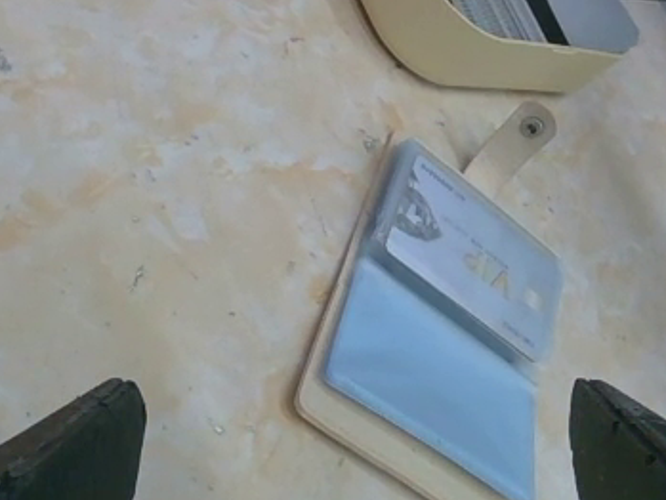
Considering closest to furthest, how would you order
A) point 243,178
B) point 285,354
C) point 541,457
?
point 285,354, point 243,178, point 541,457

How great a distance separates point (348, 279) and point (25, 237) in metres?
0.115

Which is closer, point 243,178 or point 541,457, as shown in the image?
point 243,178

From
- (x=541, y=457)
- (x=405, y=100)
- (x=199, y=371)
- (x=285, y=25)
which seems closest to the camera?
(x=199, y=371)

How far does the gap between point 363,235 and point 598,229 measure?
185mm

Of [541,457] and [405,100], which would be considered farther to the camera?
[405,100]

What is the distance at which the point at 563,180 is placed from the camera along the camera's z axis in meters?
0.453

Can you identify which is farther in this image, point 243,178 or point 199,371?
point 243,178

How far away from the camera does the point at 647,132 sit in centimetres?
55.6

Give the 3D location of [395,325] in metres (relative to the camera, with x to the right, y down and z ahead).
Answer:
(0.023, 0.028, 0.301)

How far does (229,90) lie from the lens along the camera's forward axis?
32.3 centimetres

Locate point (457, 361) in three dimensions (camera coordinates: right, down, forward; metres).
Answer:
(0.047, 0.043, 0.311)

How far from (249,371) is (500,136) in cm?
18.6

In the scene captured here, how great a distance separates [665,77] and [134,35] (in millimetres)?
459

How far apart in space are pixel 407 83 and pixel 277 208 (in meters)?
0.128

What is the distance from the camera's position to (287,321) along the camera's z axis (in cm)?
28.6

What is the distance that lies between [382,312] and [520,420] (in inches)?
2.87

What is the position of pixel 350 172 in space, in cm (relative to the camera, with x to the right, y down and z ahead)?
(0.7, -3.2, 34.4)

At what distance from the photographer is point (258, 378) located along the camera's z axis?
0.267 meters

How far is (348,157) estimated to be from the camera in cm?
34.9

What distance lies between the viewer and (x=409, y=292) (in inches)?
12.33

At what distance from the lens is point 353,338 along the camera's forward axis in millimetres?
287

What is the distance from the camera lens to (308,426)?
0.270 metres
